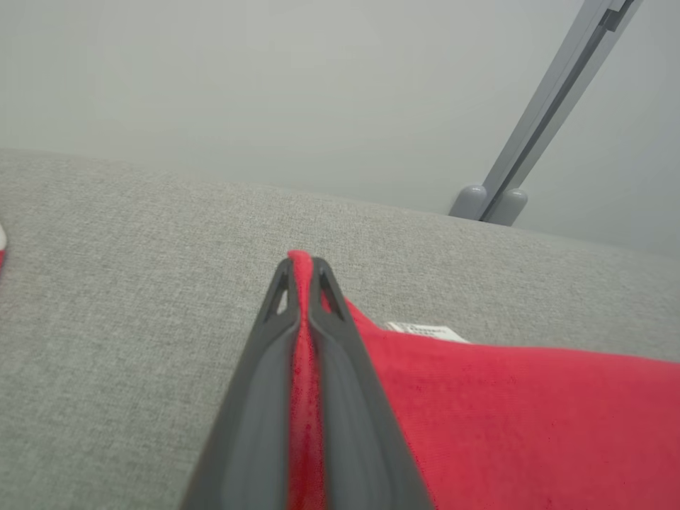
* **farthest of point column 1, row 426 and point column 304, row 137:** point column 304, row 137
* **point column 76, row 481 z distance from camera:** 10.1cm
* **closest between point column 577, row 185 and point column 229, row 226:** point column 229, row 226
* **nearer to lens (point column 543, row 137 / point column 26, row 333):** point column 26, row 333
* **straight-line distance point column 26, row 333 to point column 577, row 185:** 65.0cm
